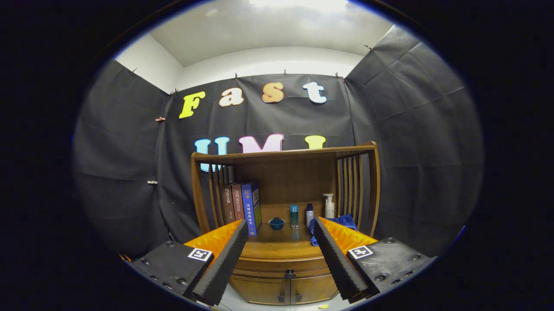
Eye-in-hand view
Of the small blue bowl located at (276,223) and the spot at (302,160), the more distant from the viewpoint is the spot at (302,160).
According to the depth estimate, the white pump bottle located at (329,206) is 59.7 cm from the camera.
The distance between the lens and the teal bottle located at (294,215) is 59.6 cm.
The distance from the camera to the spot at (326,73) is 118.9 cm.
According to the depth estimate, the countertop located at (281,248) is 41.7 cm from the camera.
